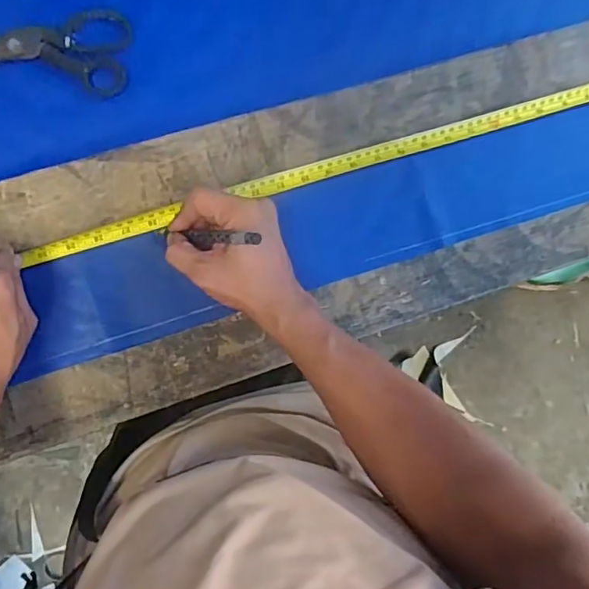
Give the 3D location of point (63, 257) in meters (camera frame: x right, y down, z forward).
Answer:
(-0.207, -0.033, 0.460)

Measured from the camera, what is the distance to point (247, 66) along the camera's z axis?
52.8cm

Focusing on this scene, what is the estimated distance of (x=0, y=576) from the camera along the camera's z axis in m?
1.198

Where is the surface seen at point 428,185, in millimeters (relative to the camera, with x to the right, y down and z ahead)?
(127, -105, 564)

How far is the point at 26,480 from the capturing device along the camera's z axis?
122.7 centimetres

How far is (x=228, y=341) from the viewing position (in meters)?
0.503

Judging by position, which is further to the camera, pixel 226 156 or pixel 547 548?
pixel 226 156

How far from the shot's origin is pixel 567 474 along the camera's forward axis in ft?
5.101

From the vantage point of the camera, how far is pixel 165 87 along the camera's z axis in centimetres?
50.5

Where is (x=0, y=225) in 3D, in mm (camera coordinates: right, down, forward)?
(-260, -61, 451)

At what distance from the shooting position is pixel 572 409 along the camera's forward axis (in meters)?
1.582

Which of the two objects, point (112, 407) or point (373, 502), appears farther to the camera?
point (112, 407)

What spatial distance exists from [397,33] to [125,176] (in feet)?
0.993

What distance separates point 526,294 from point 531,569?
134.3 cm

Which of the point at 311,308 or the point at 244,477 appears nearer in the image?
the point at 244,477

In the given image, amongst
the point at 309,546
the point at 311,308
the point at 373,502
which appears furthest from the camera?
the point at 311,308

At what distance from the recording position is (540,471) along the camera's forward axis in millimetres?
1542

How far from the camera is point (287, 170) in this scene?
0.529m

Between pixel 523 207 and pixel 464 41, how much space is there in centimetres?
17.8

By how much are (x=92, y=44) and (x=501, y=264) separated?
0.446 metres

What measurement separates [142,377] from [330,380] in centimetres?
18.1

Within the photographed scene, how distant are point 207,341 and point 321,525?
0.222 metres

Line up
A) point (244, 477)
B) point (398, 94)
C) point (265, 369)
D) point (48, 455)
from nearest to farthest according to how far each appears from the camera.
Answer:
point (244, 477), point (265, 369), point (398, 94), point (48, 455)
